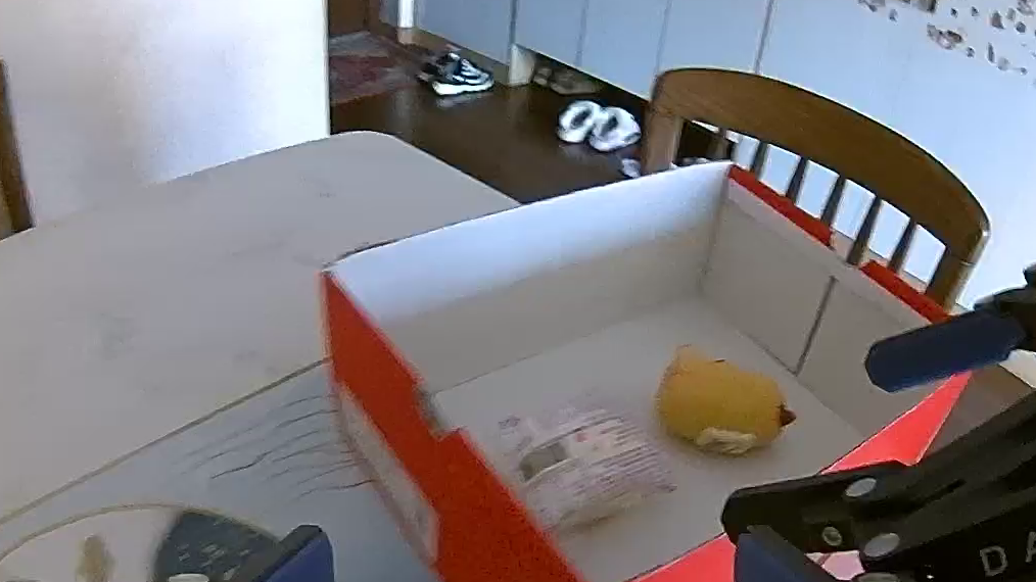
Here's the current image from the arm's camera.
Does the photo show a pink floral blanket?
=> no
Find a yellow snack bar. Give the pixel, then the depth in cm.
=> I can't tell, because I don't see any yellow snack bar.
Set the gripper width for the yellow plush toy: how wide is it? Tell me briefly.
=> The physical width of the yellow plush toy comes out to 5.0 cm.
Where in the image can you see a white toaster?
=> I'd need a view that shows the white toaster, and this one doesn't.
